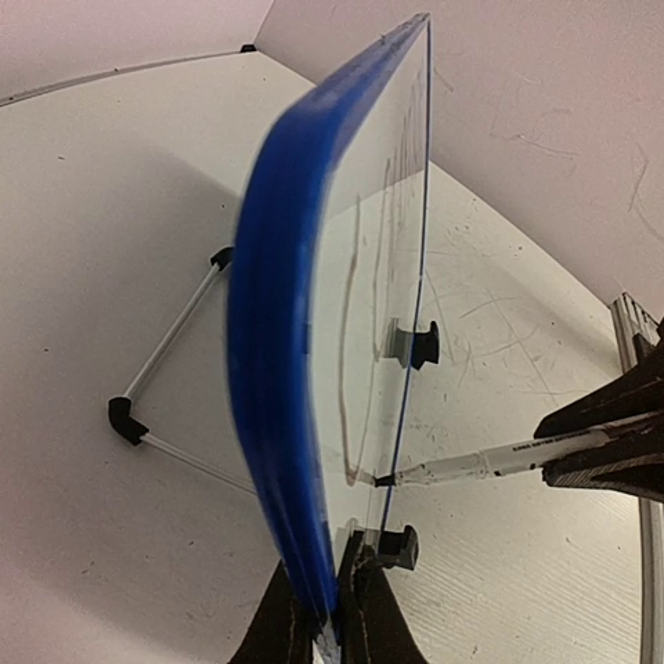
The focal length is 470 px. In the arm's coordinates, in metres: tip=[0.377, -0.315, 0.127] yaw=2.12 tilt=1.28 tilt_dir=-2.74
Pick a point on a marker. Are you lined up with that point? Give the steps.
Marker: at (529, 455)
Going straight down, the gripper lands at: (206, 627)
Offset right in the image ≈ 0.068 m
Offset up in the image ≈ 0.039 m
Image right, in the arm's axes = (cos(yaw), sin(yaw)) = (cos(2.12), sin(2.12)) = (-0.522, 0.853)
Image up, in the arm's axes = (-sin(yaw), cos(yaw)) = (-0.853, -0.522)
Move = offset right * image right + offset up * image up = 0.068 * (-0.522, 0.853) + 0.039 * (-0.853, -0.522) = (-0.069, 0.038) m
New position = tip + move = (0.377, -0.315) + (-0.069, 0.038) = (0.308, -0.277) m
Distance to move = sqrt((-0.069)^2 + 0.038^2) = 0.079 m
Lined up (within 0.02 m)? 0.079 >= 0.02, so no
